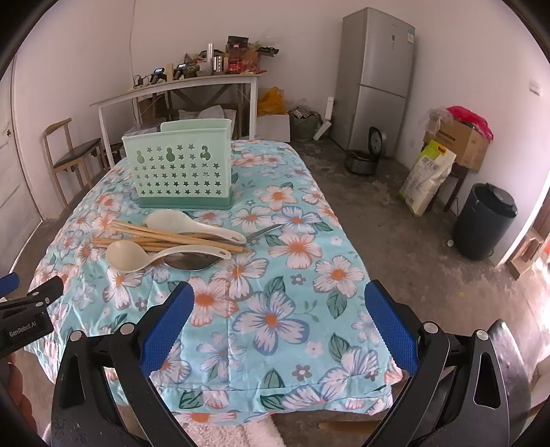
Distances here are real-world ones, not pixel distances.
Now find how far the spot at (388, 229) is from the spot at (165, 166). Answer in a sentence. The distance is about 116.5 centimetres.
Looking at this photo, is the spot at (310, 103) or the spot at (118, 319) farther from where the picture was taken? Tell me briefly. Looks like the spot at (310, 103).
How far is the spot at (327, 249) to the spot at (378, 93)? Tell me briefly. About 198.9 centimetres apart.
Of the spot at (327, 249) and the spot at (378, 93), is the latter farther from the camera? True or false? True
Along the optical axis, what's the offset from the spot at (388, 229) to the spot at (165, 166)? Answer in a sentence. That's about -83.1 centimetres.
